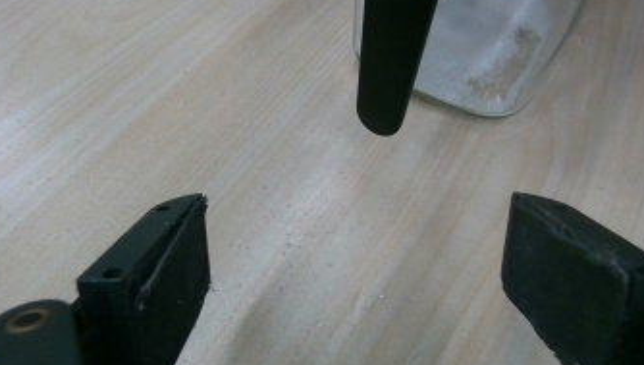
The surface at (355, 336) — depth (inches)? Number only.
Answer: 4.7
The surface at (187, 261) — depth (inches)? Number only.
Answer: 3.3
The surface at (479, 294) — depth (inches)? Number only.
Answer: 4.9
